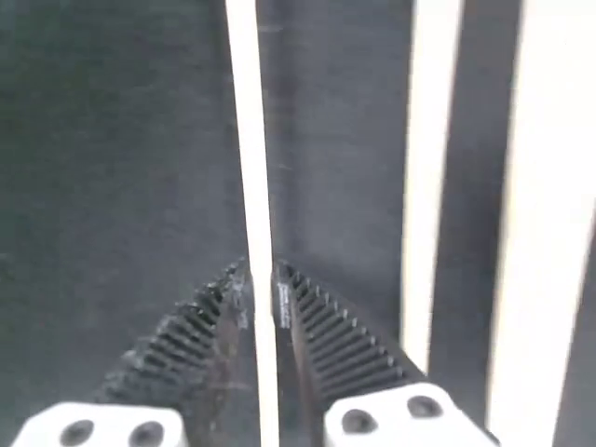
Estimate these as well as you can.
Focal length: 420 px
Input: Is the separation between the spot at pixel (491,377) and the camera under 7 cm? (Y/N)
Output: N
Input: How far is the spot at pixel (512,379) from the single wooden chopstick located at (244,140), in cm? Tell me briefly.
Output: 12.8 cm
Input: What is the distance between the camera and the single wooden chopstick located at (244,140), in cm? Tell me briefly.
Output: 12.5 cm or so.
Input: Range to the spot at pixel (331,270), in cm? Tell me briefly.
Output: Around 14.1 cm.
Input: Distance from the spot at pixel (504,358) to the spot at pixel (331,270), in cm? Tell me briefly.
Output: Roughly 7.2 cm.
